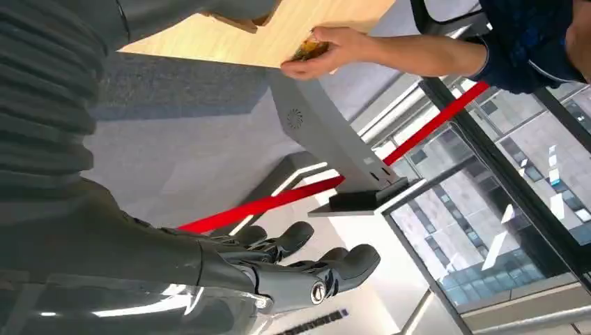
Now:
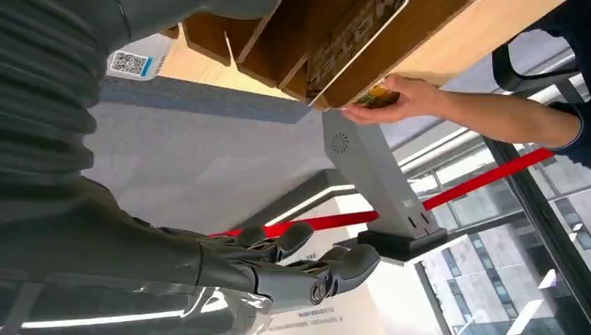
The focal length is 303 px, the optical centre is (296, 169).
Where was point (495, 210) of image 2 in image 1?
[452, 162]
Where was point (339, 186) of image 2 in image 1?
[305, 168]
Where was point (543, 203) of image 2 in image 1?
[489, 144]
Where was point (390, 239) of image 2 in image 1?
[358, 196]
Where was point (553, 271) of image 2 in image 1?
[510, 205]
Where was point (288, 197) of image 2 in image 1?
[260, 190]
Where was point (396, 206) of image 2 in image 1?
[357, 165]
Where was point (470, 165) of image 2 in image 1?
[422, 124]
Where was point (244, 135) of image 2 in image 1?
[202, 133]
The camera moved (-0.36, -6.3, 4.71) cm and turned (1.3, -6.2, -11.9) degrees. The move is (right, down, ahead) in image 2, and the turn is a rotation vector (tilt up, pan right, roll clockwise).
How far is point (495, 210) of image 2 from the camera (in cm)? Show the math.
Match in image 1: (452, 162)
Lens distortion: small
Corrected for the turn = (452, 162) rotated by (-1.3, 6.2, 11.9) degrees = (493, 207)
Disparity in y = 207 - 210 = -3 px, too small to triangulate
Estimated depth ≈ 348.5 cm
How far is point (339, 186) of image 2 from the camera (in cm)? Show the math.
Match in image 1: (305, 168)
Lens distortion: small
Corrected for the turn = (305, 168) rotated by (-1.3, 6.2, 11.9) degrees = (337, 180)
Disparity in y = 180 - 186 = -6 px, too small to triangulate
Estimated depth ≈ 341.1 cm
